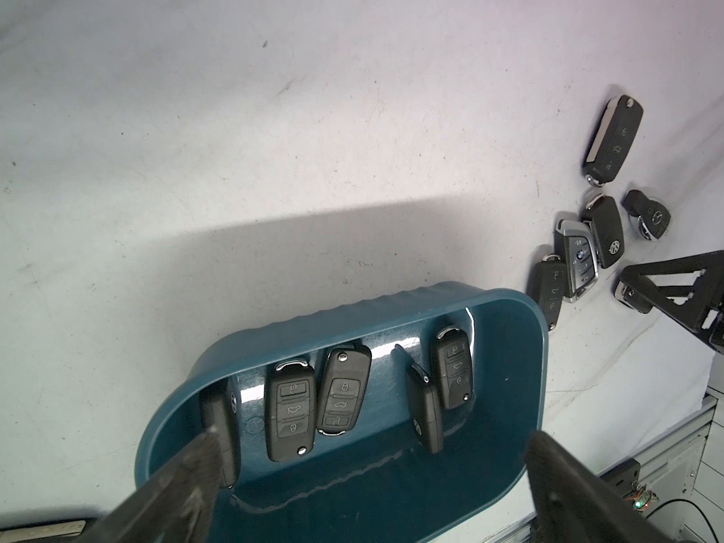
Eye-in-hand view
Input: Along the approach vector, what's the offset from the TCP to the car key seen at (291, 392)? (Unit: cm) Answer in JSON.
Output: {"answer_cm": 8.1}
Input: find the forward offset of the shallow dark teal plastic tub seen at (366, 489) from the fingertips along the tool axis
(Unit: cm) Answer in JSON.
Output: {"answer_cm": 7.7}
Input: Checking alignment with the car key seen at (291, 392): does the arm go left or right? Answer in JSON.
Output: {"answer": "left"}
